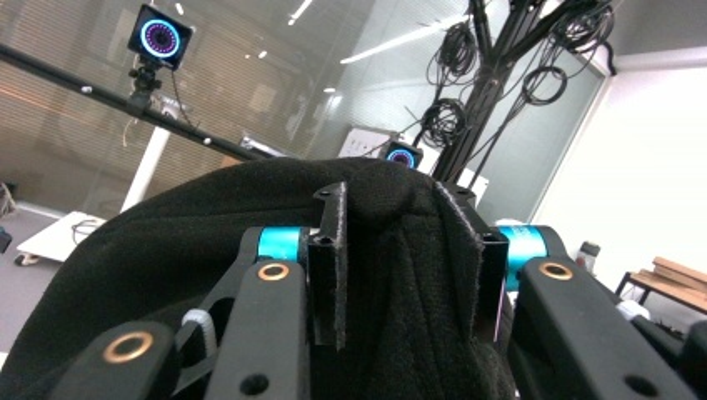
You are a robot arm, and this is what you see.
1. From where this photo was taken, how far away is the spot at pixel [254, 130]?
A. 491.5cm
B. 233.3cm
B
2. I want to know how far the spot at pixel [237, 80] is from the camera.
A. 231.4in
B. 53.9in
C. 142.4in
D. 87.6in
D
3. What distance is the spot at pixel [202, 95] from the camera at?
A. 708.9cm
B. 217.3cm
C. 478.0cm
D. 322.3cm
B
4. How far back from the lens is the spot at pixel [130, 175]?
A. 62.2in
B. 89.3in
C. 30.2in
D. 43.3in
B
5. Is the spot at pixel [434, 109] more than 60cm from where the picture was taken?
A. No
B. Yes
B
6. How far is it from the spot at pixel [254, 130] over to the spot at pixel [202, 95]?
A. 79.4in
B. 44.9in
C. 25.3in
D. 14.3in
D
